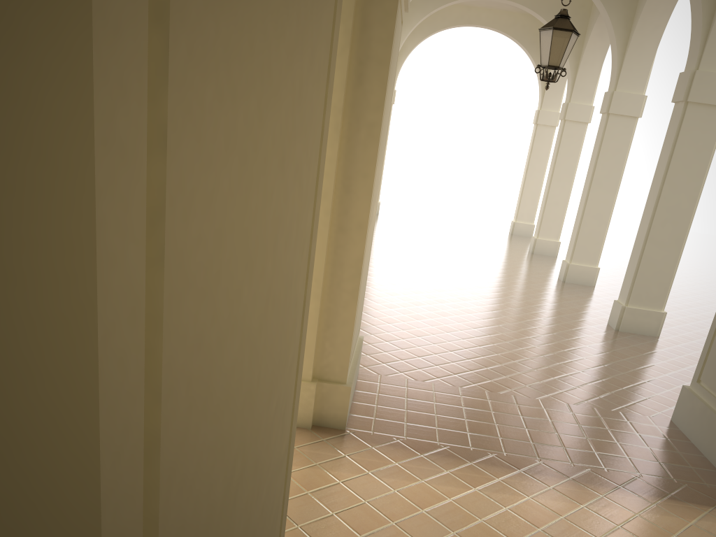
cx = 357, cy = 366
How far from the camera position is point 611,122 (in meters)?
12.7

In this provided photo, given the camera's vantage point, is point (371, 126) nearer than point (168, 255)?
No

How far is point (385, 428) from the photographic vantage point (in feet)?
18.5

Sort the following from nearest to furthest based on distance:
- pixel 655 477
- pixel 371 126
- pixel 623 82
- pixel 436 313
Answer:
pixel 371 126 < pixel 655 477 < pixel 436 313 < pixel 623 82

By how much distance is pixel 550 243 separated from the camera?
17.3m

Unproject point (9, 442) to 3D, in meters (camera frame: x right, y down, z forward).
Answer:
(-0.33, 0.07, 0.57)

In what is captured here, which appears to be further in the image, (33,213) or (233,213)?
(233,213)

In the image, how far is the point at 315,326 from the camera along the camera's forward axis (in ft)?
16.8

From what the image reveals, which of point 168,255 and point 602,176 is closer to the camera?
point 168,255

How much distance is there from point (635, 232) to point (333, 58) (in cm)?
2985

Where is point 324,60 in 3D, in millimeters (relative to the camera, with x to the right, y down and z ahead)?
(-83, -749, 1500)

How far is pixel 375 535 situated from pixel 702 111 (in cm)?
857

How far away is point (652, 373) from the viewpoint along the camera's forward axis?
8314 mm

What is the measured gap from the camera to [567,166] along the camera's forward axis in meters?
16.6

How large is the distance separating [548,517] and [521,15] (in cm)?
1890

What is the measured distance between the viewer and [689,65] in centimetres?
910

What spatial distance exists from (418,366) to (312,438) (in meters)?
2.44

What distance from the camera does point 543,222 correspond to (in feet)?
56.2

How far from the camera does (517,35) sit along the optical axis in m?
19.0

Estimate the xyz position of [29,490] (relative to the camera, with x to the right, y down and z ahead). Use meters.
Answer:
(-0.32, 0.12, 0.59)

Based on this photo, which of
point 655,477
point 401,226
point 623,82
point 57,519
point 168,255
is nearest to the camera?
point 57,519

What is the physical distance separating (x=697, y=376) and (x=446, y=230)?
1399 centimetres

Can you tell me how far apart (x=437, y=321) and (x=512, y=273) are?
17.8ft
